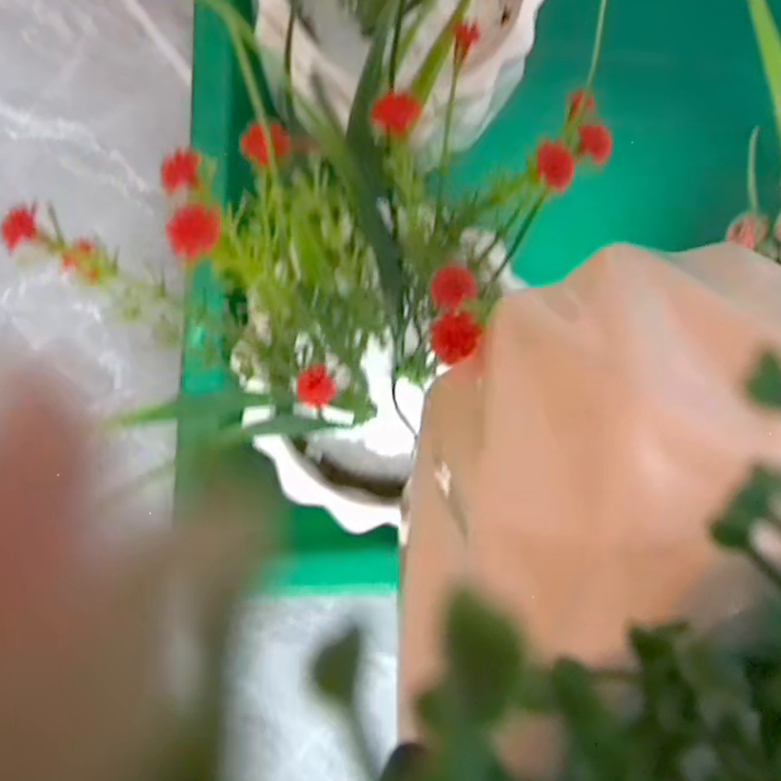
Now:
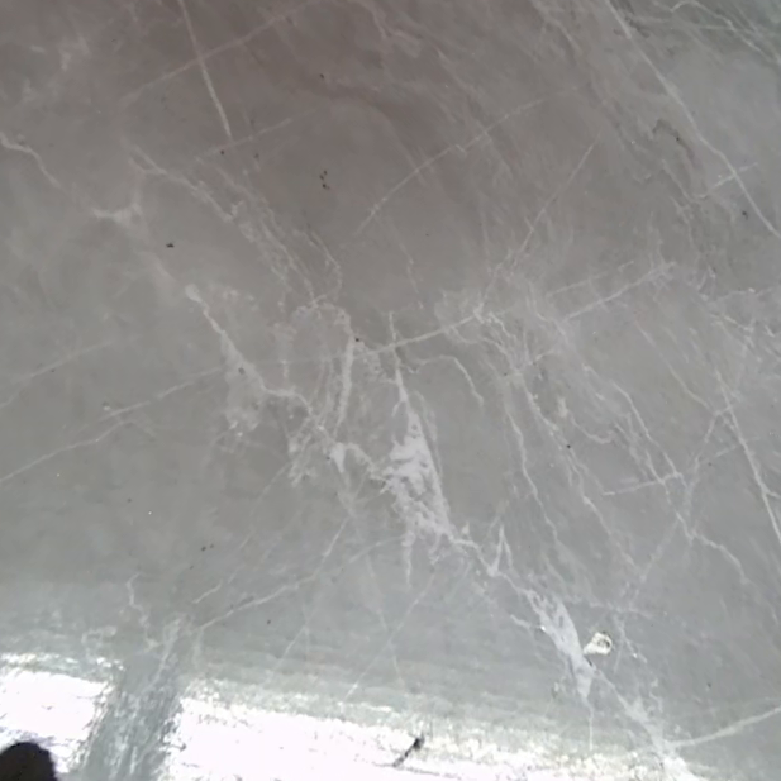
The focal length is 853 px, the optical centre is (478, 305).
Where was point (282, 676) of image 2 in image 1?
out of view
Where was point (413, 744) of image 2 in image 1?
out of view
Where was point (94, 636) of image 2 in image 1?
out of view
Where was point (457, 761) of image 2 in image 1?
out of view
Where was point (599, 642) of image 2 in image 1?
out of view
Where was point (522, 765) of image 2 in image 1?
out of view
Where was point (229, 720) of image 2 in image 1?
out of view
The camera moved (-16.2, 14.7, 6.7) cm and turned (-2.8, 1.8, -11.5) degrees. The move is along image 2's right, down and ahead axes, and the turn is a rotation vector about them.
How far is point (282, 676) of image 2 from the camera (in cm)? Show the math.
Match in image 1: out of view, so can't triangulate
Estimated depth ≈ 21.3 cm
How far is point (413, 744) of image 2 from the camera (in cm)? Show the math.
Match in image 1: out of view, so can't triangulate
Estimated depth ≈ 22.0 cm
